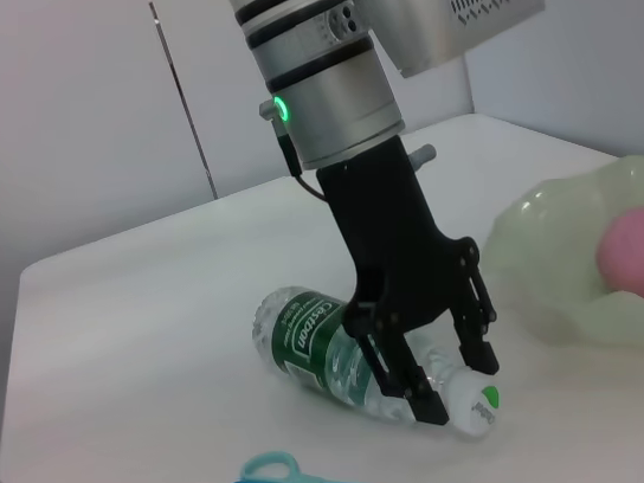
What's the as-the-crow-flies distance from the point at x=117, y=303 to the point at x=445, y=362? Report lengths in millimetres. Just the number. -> 380
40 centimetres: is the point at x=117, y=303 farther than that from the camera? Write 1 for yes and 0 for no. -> 1
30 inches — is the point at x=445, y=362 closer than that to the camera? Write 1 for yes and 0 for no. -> 1
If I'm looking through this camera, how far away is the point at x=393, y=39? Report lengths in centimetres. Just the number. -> 30.5
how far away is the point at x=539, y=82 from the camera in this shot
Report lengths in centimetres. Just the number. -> 79.8
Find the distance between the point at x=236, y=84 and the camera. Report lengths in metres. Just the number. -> 0.873
